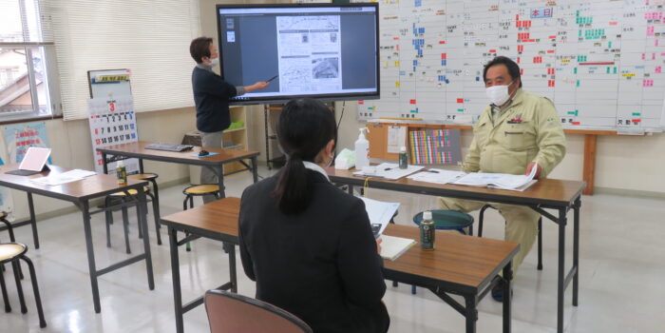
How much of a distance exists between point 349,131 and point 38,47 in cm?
331

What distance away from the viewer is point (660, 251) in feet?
12.0

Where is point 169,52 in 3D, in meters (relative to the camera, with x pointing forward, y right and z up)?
(5.75, -1.76, 1.23)

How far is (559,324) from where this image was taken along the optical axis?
2576mm

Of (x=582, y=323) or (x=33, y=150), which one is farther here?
(x=33, y=150)

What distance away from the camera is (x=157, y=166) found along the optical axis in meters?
5.77

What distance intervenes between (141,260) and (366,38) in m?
2.18

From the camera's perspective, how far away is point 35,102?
4.78m

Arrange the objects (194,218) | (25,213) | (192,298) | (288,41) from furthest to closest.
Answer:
(25,213), (288,41), (192,298), (194,218)

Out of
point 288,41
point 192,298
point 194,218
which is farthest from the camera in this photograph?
point 288,41

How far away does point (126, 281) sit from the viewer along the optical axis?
341 cm

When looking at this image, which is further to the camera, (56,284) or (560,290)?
(56,284)

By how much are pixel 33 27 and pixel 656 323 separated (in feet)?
16.6

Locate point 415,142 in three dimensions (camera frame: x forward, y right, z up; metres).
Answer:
(5.67, 0.89, 0.26)

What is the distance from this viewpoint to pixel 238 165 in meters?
6.62

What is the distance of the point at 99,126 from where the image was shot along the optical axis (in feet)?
16.4

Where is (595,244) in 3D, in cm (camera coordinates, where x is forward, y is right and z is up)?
(381, 188, -56)

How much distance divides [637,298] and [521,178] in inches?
40.4

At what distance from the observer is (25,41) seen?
456cm

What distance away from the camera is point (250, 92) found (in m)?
3.91

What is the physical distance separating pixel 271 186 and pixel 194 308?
175cm

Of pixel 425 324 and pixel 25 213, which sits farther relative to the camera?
pixel 25 213

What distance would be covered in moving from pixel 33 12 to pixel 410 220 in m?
3.70
